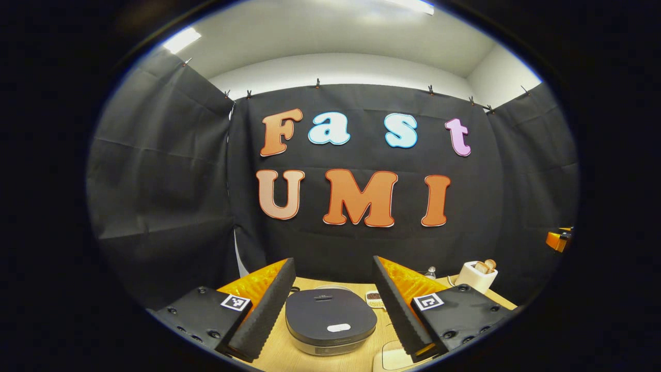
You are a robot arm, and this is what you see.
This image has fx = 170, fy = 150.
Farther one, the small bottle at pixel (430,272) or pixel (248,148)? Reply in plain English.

Comparing pixel (248,148) and the small bottle at pixel (430,272), the more distant object is pixel (248,148).

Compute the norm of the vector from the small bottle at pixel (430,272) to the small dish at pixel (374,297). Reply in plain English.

The small bottle at pixel (430,272) and the small dish at pixel (374,297) are 27.1 cm apart.

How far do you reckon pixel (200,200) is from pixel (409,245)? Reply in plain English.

Straight-line distance, pixel (200,200) to pixel (409,245): 114.8 cm.

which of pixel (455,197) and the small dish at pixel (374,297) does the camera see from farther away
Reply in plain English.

For pixel (455,197) versus the small dish at pixel (374,297), the deeper object is pixel (455,197).

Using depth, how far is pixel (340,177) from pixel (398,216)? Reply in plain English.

The distance of pixel (340,177) from pixel (398,216) is about 36.4 cm.

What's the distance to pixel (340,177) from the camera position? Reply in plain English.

Looking through the camera, pixel (340,177) is about 79.9 cm away.

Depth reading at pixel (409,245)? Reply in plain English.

From the lens, pixel (409,245) is about 74.3 cm away.

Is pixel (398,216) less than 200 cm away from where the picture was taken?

Yes

